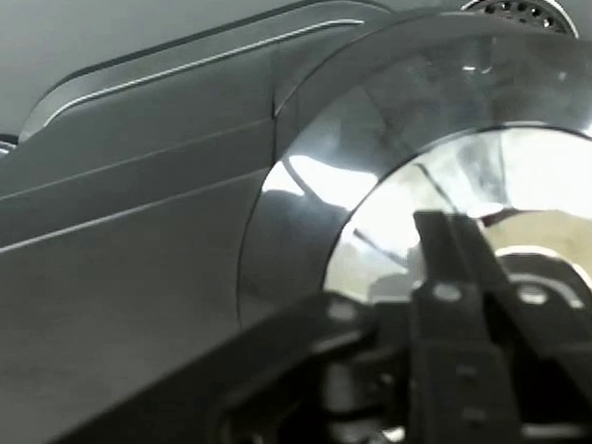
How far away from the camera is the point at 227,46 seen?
0.46m

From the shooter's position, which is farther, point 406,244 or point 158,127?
point 158,127

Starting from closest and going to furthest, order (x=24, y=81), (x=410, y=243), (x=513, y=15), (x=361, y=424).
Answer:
(x=361, y=424) → (x=410, y=243) → (x=513, y=15) → (x=24, y=81)

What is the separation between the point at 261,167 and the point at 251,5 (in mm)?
295

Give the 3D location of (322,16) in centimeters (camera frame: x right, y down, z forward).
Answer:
(1.6, -12.6, 45.7)

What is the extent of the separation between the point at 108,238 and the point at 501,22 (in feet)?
0.40

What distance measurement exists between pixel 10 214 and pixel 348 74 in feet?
0.37

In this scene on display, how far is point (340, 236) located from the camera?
0.19m

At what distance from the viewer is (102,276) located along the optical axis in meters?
0.20

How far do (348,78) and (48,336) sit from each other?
10.6 cm

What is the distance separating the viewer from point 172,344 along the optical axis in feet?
0.69

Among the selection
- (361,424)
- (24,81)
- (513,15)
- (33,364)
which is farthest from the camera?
(24,81)

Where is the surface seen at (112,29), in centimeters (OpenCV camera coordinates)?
(-11.4, -12.1, 46.7)

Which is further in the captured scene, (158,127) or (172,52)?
(172,52)

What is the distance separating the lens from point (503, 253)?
18.1cm

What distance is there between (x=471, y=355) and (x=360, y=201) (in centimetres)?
8.5

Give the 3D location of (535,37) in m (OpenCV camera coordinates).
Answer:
(0.059, -0.045, 0.181)

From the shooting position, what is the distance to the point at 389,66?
18.3cm

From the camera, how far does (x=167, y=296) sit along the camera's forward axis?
20.4 centimetres

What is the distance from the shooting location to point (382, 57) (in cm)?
19.5

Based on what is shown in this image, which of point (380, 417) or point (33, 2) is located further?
point (33, 2)

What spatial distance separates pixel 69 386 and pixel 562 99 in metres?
0.15

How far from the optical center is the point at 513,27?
7.50 inches
